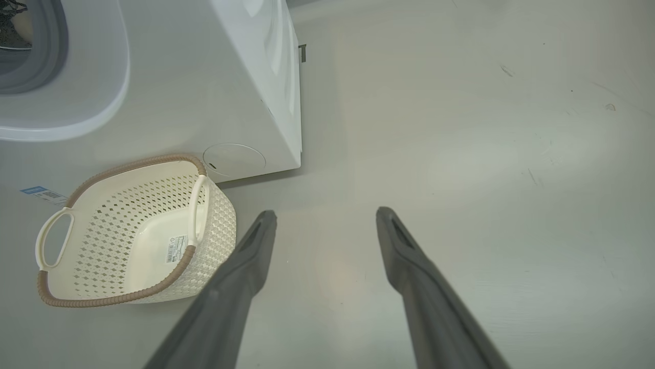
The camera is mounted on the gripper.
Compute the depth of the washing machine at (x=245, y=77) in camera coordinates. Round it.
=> Maybe 0.31 meters.
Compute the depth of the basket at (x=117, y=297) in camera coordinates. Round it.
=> Maybe 0.31 meters.
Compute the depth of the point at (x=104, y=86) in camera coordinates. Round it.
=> Maybe 0.32 meters.
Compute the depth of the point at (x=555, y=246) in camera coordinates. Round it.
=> Maybe 0.36 meters.
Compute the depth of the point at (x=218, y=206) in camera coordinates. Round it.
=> Maybe 0.40 meters.
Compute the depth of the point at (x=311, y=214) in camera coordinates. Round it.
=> Maybe 0.47 meters.
